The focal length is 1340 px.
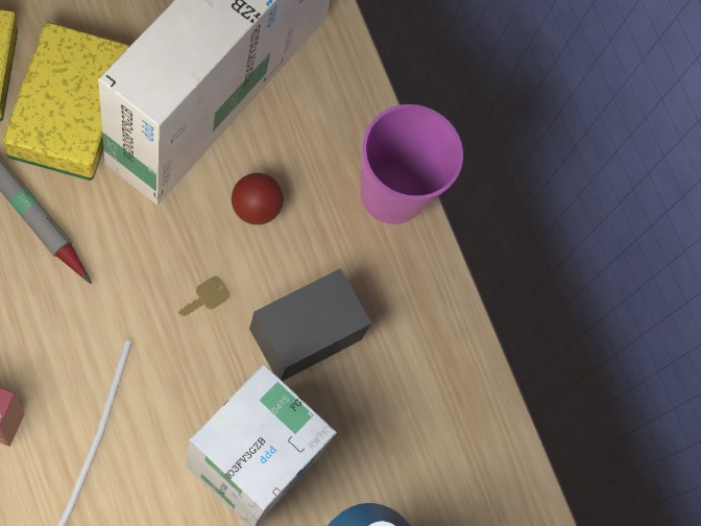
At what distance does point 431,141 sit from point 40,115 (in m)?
0.316

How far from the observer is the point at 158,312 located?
107.7 cm

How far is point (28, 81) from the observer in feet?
3.554

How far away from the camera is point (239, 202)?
108.0 cm

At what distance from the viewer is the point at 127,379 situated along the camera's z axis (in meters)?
1.057

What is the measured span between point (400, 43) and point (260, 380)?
81.3 cm

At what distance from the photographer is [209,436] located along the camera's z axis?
0.936 metres

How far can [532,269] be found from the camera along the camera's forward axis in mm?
1488

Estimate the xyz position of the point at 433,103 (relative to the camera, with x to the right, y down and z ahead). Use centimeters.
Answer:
(10.1, -19.4, 162.6)

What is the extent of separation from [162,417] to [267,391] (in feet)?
0.451

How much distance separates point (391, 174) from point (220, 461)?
1.059ft

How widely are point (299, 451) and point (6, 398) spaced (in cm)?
21.5

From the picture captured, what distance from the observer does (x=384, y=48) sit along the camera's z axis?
5.699ft

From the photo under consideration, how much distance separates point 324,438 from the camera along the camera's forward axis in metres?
0.947

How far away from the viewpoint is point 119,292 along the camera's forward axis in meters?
1.078

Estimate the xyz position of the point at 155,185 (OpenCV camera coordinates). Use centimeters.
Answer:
(-15.4, -6.2, 106.3)

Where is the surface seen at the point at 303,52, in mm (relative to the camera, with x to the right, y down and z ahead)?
(-41, -183, 1166)

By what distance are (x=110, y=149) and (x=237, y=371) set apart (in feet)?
0.668
